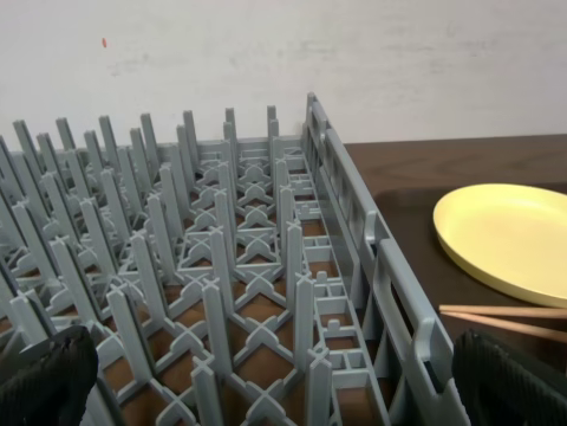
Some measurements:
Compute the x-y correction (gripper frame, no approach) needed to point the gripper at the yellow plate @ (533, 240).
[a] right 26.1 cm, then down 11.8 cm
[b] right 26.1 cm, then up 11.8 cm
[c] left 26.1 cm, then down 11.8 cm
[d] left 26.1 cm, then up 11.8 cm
a
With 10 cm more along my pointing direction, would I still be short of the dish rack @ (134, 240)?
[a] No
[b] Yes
b
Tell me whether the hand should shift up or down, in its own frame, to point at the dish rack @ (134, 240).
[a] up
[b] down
b
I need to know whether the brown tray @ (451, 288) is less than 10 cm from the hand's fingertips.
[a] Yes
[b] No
b
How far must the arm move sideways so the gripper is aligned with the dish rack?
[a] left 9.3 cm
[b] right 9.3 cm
a
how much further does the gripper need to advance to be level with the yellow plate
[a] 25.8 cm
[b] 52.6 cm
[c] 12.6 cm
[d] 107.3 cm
a
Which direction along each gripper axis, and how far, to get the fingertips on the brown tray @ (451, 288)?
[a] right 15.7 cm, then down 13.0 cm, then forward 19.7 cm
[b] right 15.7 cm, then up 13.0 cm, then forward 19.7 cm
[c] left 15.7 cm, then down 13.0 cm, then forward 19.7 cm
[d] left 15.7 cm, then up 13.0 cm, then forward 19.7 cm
a
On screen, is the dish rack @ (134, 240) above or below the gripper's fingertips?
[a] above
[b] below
a
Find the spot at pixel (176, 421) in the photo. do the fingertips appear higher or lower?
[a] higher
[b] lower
a
